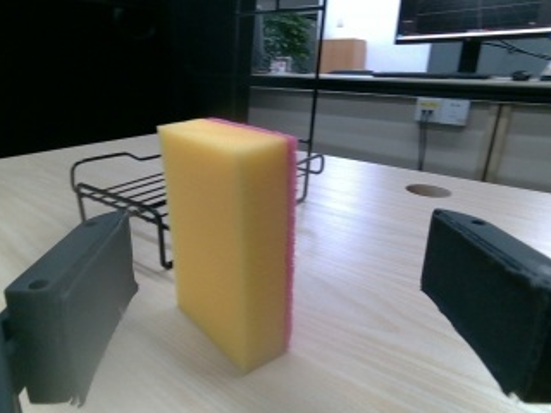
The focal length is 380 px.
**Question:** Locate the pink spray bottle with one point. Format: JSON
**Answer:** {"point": null}

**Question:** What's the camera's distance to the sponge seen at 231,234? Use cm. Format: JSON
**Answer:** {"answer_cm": 15.3}

